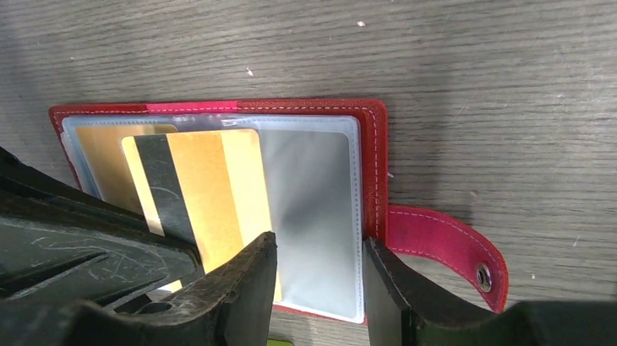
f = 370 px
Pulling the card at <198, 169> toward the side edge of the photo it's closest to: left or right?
Left
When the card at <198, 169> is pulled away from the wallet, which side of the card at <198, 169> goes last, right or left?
Right
